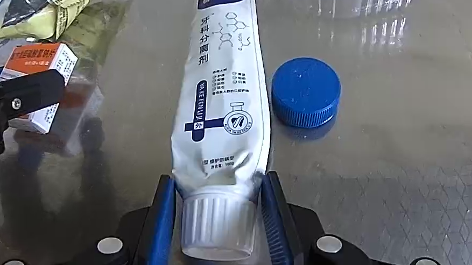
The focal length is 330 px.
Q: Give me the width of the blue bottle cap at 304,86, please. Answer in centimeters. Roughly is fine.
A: ~3 centimeters.
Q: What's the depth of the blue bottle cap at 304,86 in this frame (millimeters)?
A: ~142 millimeters.
